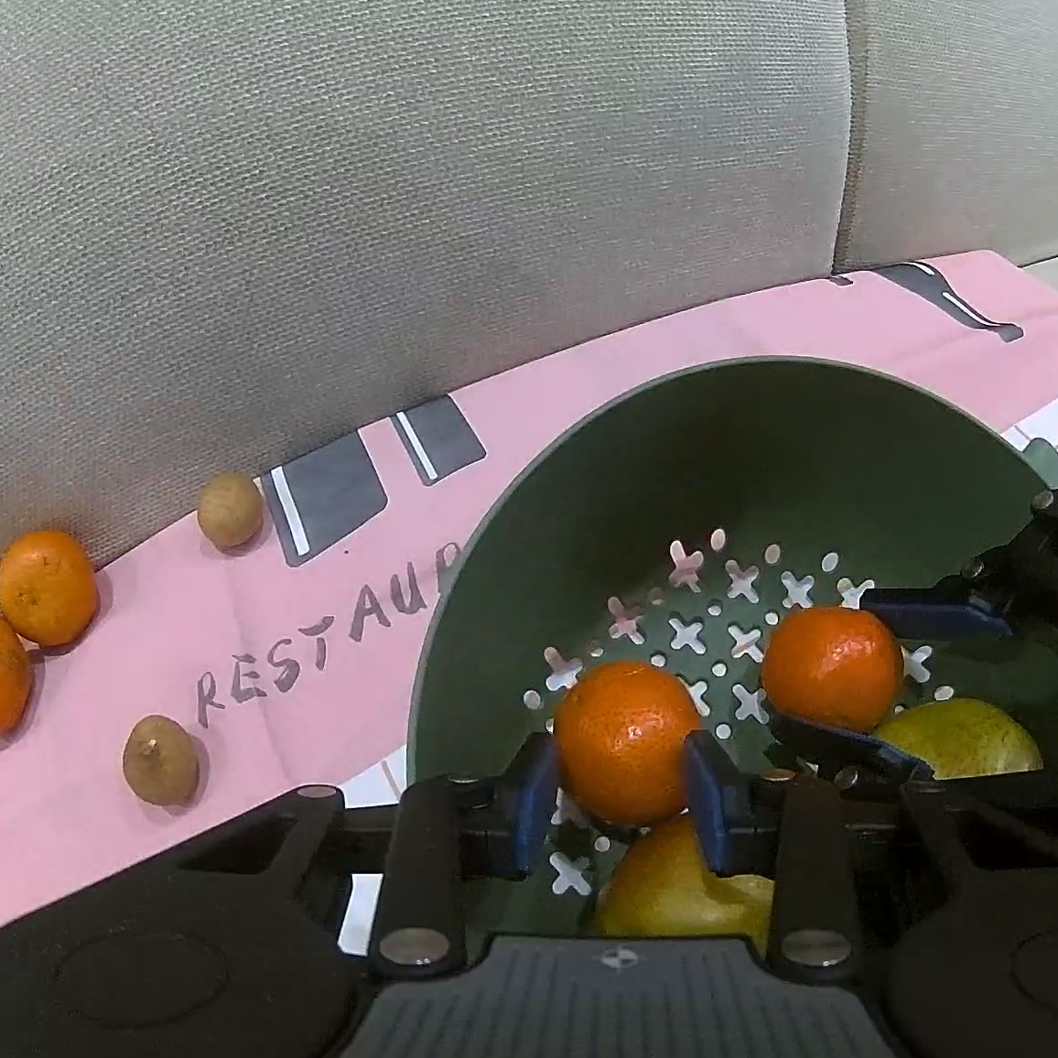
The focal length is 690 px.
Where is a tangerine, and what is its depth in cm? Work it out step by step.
Location: (626, 739)
Endpoints: (607, 823), (639, 662)
Span in pixels = sqrt((639 - 607)**2 + (823 - 662)**2) = 164 px
True span ~ 3.7 cm
Depth = focal length * true span / span in pixels = 690 * 3.7 / 164 = 15.6 cm
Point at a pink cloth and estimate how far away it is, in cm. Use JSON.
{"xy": [322, 634], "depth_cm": 19.7}
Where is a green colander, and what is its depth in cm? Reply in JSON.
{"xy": [542, 488], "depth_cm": 14.8}
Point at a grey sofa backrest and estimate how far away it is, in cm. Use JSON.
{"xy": [340, 204], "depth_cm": 18.3}
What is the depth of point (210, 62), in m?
0.132
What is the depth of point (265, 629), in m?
0.199
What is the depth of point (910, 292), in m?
0.300
